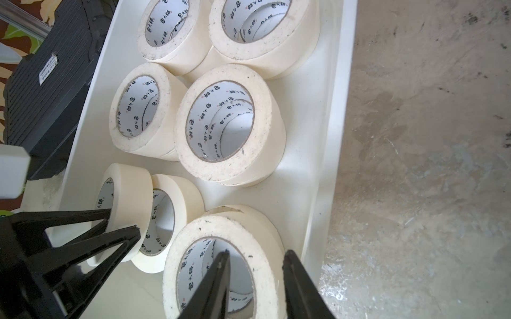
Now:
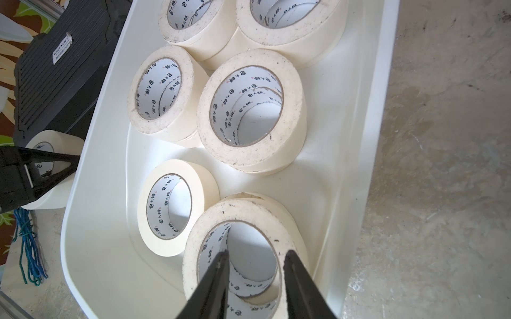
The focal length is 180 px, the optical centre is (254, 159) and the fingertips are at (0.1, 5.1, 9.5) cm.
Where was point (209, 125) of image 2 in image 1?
[185, 141]
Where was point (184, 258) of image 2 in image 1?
[163, 277]
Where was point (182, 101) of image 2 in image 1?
[160, 118]
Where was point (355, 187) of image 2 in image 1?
[318, 201]
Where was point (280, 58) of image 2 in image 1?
[250, 72]
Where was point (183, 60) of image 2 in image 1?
[160, 77]
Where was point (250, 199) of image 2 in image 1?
[228, 213]
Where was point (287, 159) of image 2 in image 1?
[265, 170]
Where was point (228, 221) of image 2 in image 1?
[205, 237]
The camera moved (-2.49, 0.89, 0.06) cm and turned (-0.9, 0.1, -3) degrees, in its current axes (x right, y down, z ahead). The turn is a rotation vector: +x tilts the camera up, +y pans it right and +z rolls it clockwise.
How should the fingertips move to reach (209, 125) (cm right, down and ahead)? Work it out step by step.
Match in image 1: (185, 141)
Lens distortion: small
With the camera's turn undone = (185, 141) rotated by (0.9, -0.1, 3) degrees = (186, 135)
Disparity in x = 186 − 209 = -23 px
Pixels from centre = 186 − 254 = -68 px
Depth = (focal length × move right − pixels from centre × move ahead) ÷ disparity = (180 × (-2.49) − (-68) × 0.06) ÷ (-23) = (-448.2 − (-4.08)) ÷ (-23) = -444.12 ÷ (-23) = 19.3 cm
Right of the camera ≈ -4.8 cm
Down from the camera ≈ -3.3 cm
From the fingertips = (right, down, depth) − fingertips = (-4.8, -3.3, 19.3) − (0.1, 5.1, 9.5) = (-4.9, -8.4, 9.8) cm
Would closing now pinch that exact spot? no
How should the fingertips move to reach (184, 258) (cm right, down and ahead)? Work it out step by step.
Match in image 1: (163, 277)
Lens distortion: small
With the camera's turn undone = (163, 277) rotated by (0.9, -0.1, 3) degrees = (158, 268)
Disparity in x = 158 − 184 = -26 px
Pixels from centre = 158 − 254 = -96 px
Depth = (focal length × move right − pixels from centre × move ahead) ÷ disparity = (180 × (-2.49) − (-96) × 0.06) ÷ (-26) = (-448.2 − (-5.76)) ÷ (-26) = -442.44 ÷ (-26) = 17.0 cm
Right of the camera ≈ -6.6 cm
Down from the camera ≈ 8.8 cm
From the fingertips = (right, down, depth) − fingertips = (-6.6, 8.8, 17.0) − (0.1, 5.1, 9.5) = (-6.7, 3.7, 7.5) cm
Would closing now pinch that exact spot? no
